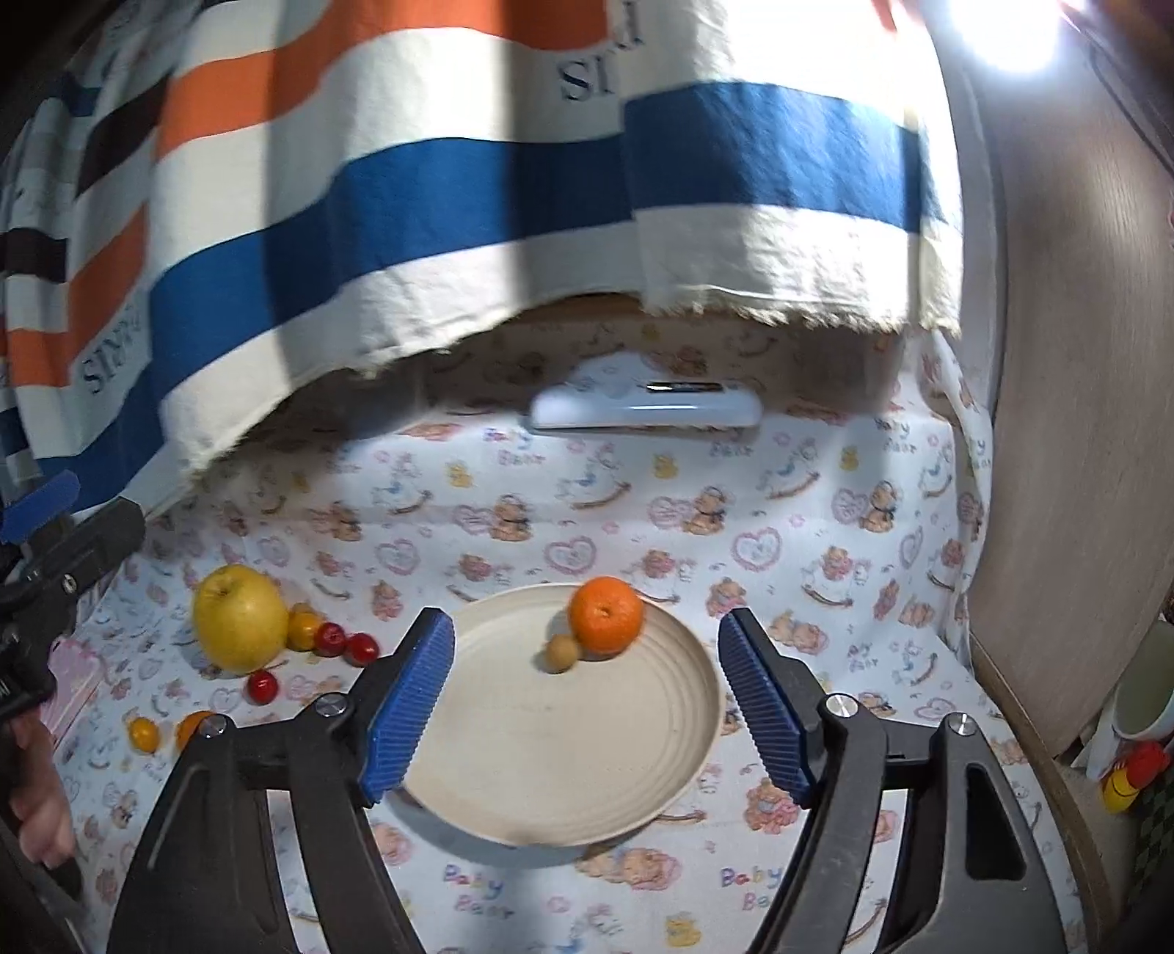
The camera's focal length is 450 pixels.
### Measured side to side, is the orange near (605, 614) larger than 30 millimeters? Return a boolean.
true

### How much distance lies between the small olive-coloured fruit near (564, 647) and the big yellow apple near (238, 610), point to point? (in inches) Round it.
approx 9 inches

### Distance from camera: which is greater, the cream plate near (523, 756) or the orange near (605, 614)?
The orange is farther.

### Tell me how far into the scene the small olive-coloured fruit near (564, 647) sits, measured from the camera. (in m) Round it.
Somewhere near 0.27 meters.

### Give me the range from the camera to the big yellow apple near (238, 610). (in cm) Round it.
Roughly 24 centimeters from the viewpoint.

